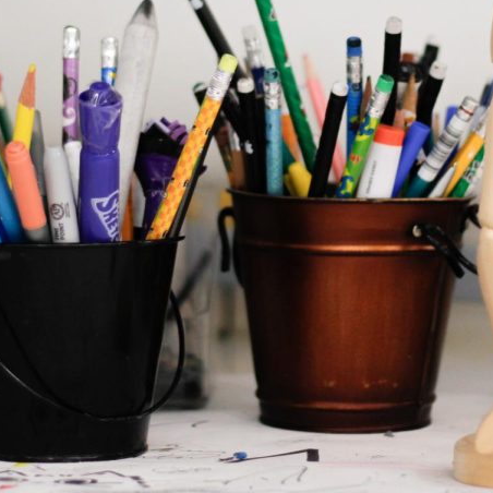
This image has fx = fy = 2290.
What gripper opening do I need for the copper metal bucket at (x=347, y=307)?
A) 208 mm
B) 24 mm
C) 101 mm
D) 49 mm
C
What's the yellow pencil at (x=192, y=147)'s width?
8 mm.
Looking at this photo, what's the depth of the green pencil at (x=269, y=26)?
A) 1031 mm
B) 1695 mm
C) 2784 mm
A
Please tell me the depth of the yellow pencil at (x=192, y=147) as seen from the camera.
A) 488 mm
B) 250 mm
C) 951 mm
C
